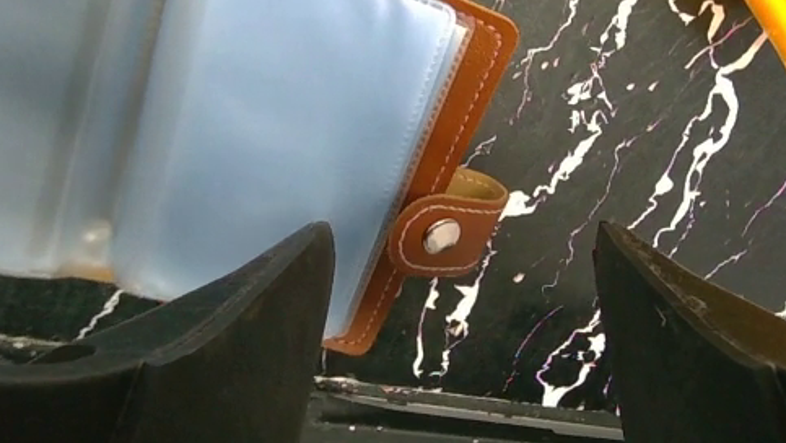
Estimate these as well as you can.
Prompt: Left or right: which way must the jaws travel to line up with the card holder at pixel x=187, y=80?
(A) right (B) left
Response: B

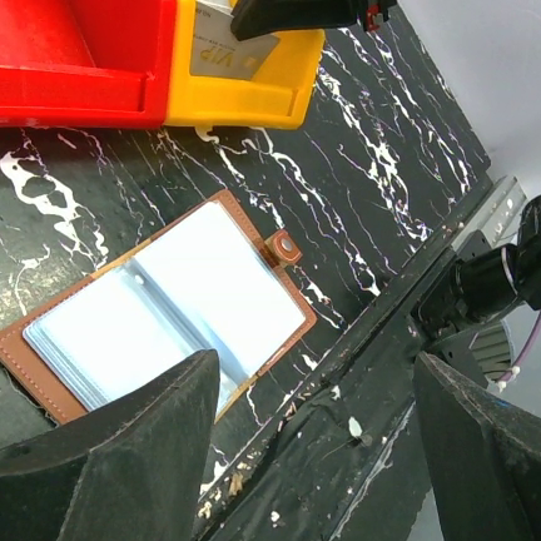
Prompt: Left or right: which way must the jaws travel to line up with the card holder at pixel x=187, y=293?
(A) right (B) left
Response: B

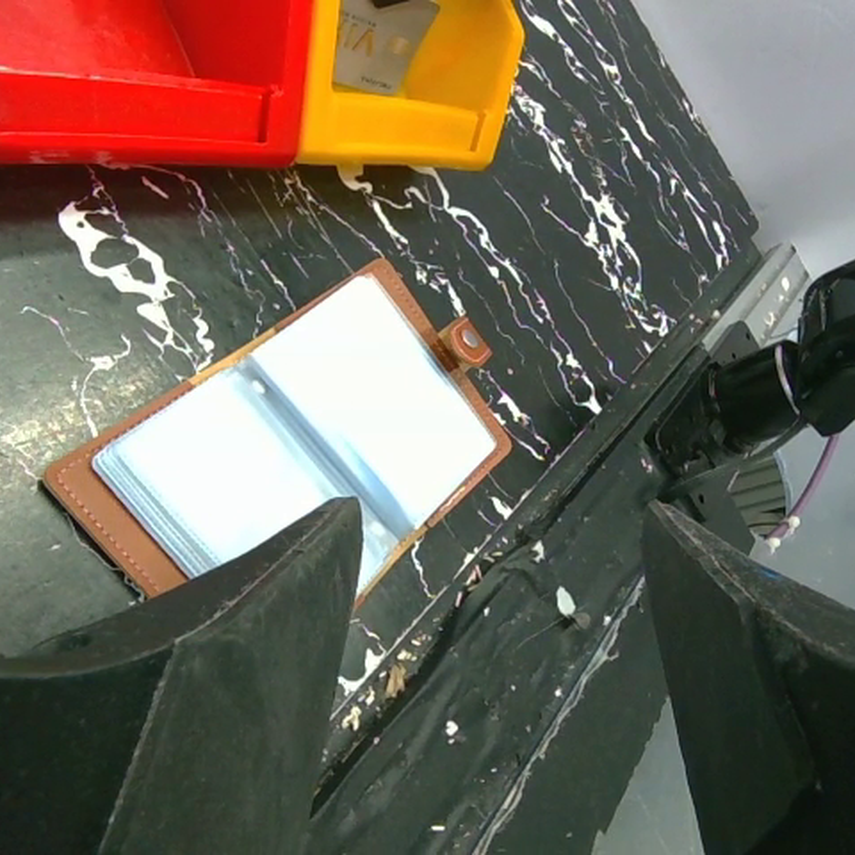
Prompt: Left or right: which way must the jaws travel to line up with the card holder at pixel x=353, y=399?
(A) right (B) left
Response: B

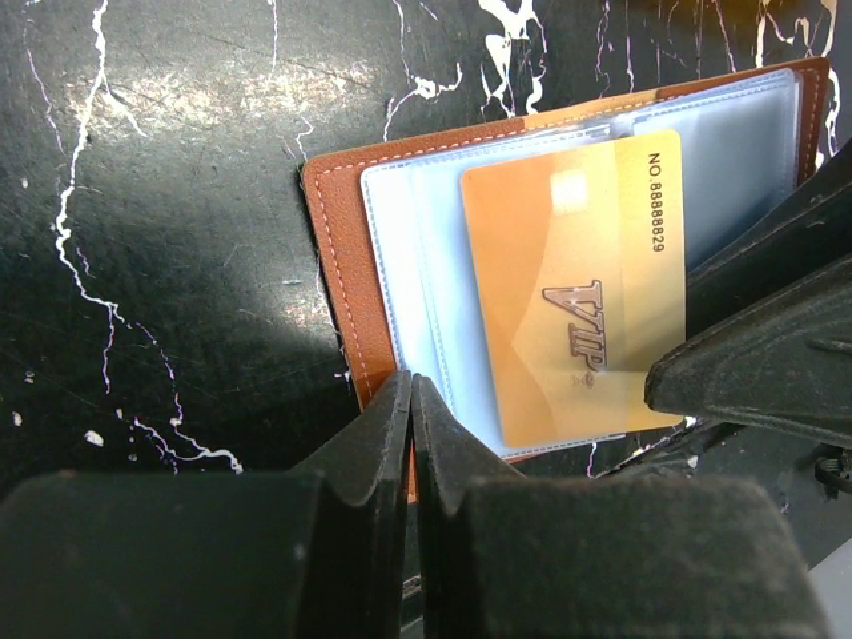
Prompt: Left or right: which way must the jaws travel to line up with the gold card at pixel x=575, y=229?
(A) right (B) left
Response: A

